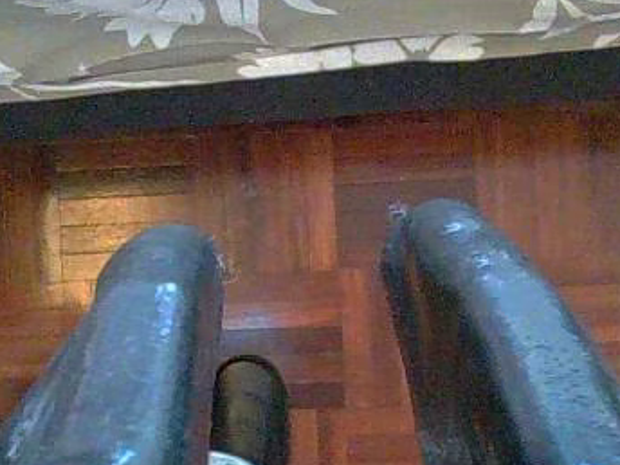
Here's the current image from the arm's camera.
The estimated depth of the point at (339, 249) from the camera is 0.68 metres.
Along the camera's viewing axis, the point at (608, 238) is 0.68 metres out.
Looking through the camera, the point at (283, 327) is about 0.68 metres away.
